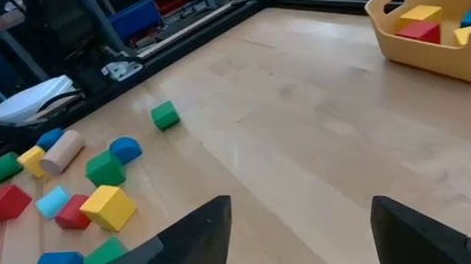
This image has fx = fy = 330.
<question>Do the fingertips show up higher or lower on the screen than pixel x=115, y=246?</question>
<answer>The fingertips are higher in the picture.</answer>
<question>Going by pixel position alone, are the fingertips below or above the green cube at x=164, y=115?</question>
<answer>The fingertips appear below the green cube at x=164, y=115 in the photo.</answer>
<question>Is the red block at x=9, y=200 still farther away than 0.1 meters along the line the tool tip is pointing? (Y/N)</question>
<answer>Y</answer>
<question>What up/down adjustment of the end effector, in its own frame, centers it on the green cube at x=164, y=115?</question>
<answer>The up/down offset of the green cube at x=164, y=115 from the tool axis, in the gripper frame, is 4.6 centimeters down.</answer>
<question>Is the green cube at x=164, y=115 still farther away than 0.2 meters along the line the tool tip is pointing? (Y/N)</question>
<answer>Y</answer>
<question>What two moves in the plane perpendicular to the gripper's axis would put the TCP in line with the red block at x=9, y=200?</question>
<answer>The in-plane displacement from the gripper axis to the red block at x=9, y=200 amounts to 31.9 centimeters left and 13.3 centimeters down.</answer>
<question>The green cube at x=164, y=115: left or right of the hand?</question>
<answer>Left!</answer>
